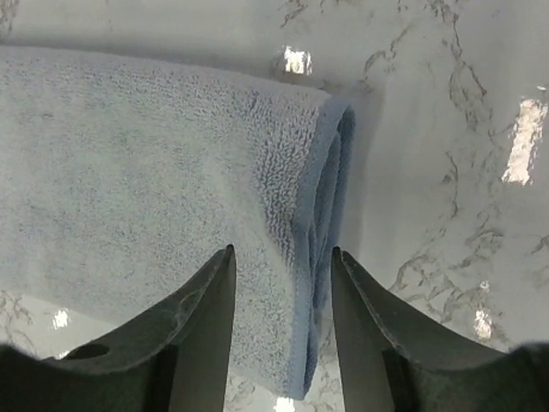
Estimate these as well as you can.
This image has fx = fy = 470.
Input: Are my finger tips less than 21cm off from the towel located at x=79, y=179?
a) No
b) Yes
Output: b
